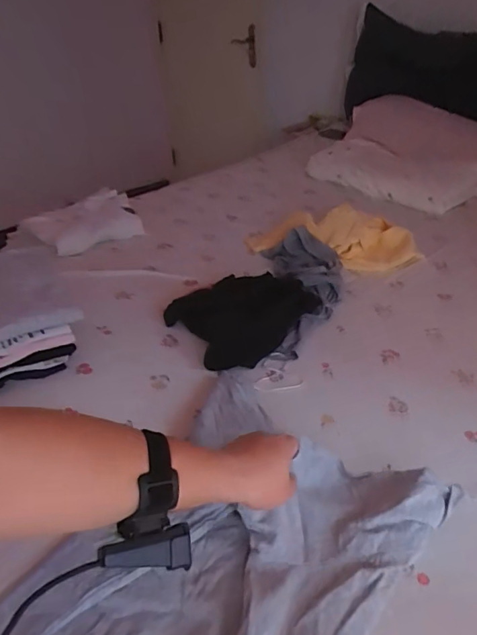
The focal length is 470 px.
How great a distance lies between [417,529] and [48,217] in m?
0.957

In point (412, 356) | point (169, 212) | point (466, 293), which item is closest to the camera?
point (412, 356)

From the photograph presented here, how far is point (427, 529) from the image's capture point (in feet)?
1.568

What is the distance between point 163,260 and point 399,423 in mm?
623

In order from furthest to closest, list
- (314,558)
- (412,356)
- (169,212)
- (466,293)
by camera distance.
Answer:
(169,212), (466,293), (412,356), (314,558)

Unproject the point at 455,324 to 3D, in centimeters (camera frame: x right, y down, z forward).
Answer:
(39.3, 1.3, 84.5)

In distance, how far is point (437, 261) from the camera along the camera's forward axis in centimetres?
101.4

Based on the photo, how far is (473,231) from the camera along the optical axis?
1.146 m

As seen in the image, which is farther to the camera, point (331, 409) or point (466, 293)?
point (466, 293)

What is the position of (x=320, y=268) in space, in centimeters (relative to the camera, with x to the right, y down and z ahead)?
(16.0, -9.6, 91.4)

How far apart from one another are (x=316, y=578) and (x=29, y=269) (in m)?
0.623

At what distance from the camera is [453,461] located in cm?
58.4

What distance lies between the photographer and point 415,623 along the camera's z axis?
424mm

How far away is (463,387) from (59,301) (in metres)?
0.631

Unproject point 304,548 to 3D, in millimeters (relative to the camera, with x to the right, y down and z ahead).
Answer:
(67, 236, 474)

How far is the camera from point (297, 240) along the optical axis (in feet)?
3.322

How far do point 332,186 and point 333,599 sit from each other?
3.819ft

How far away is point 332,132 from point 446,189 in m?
0.587

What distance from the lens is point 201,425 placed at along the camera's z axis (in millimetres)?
595

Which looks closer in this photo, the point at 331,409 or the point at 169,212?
the point at 331,409

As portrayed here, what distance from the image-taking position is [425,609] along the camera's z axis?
0.436 metres

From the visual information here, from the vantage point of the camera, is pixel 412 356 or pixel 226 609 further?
pixel 412 356

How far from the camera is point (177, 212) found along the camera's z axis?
49.07 inches
